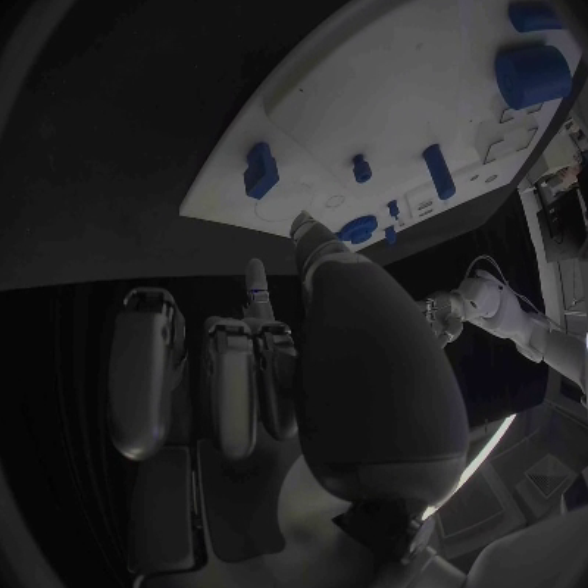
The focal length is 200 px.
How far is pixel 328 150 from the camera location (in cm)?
12.1

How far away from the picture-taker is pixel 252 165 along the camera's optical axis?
4.72 inches

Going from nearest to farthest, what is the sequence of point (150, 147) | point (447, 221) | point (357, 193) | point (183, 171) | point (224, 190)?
point (150, 147) → point (183, 171) → point (224, 190) → point (357, 193) → point (447, 221)

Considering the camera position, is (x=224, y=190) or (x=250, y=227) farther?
(x=250, y=227)

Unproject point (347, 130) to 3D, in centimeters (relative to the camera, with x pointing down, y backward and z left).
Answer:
(-8.4, -10.7, -3.4)

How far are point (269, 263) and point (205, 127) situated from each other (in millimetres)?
281

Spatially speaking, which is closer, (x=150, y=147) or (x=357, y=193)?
(x=150, y=147)

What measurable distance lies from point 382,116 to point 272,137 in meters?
0.073

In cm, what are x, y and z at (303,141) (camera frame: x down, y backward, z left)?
(-7.6, -11.0, -0.6)

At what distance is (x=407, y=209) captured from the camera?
282 mm

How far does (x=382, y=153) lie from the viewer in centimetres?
13.2

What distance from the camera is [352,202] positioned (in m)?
0.228

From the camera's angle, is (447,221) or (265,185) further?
(447,221)

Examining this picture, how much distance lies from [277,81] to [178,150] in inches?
2.98

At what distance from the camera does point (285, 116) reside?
0.298ft

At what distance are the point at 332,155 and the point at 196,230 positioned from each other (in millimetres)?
157

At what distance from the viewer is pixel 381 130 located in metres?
0.109

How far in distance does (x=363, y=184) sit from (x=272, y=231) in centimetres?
12.4

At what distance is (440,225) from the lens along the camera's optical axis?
1.397ft

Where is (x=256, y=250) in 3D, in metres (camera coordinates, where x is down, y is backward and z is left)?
(-0.054, -0.302, 0.059)

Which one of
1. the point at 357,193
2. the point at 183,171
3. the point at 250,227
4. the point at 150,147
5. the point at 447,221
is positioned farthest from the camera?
the point at 447,221

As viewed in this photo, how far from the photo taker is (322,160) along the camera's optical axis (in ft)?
0.424

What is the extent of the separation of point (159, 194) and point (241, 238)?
125 millimetres
